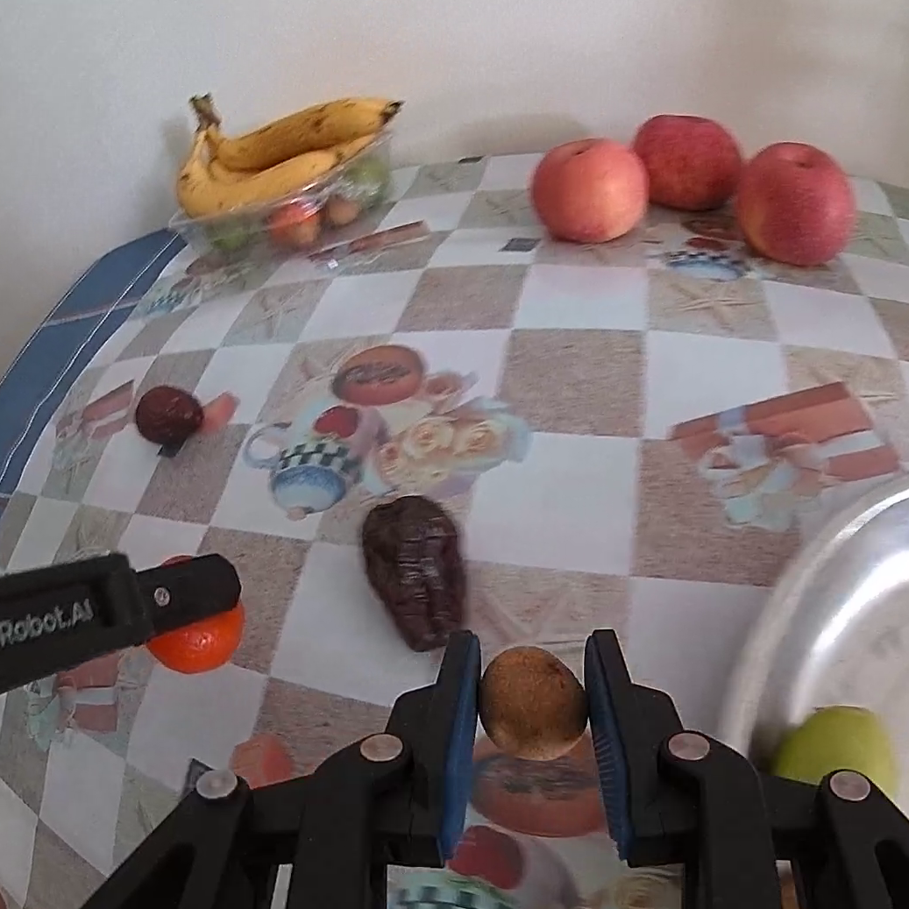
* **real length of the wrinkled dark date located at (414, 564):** 5 centimetres
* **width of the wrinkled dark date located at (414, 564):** 3 centimetres
